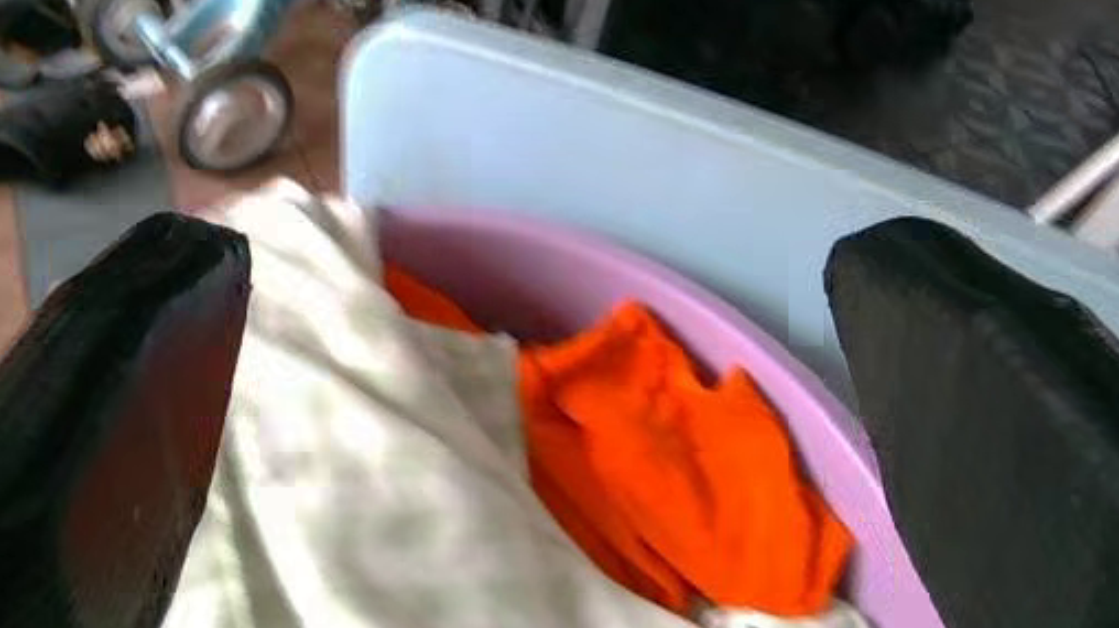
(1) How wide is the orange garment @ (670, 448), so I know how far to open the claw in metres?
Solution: It's about 0.117 metres across.
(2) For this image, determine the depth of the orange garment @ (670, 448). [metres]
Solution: About 0.332 metres from the camera.
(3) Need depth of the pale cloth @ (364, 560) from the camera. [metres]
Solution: 0.267 metres.
